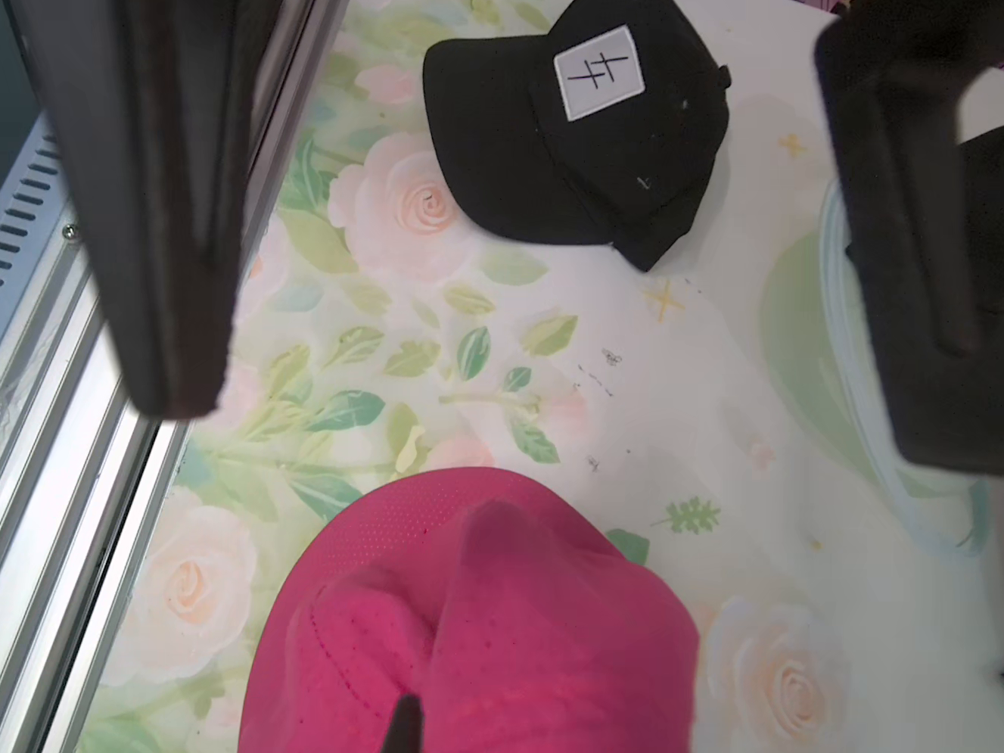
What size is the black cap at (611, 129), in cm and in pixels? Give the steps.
Physical size ≈ 19.8 cm
Edge pixels: (452, 192), (729, 83)
Size in pixels = √((729 - 452)² + (192 - 83)²) = 298 px
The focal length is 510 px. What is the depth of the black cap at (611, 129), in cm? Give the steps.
Distance from the camera = focal length × physical size / size in pixels = 510 × 19.8 / 298 = 33.9 cm
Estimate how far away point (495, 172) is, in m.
0.341
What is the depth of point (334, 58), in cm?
37.2
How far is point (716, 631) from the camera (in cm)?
30.1
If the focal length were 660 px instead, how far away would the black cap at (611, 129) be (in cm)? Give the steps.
Distance from the camera = focal length × physical size / size in pixels = 660 × 19.8 / 298 = 43.9 cm
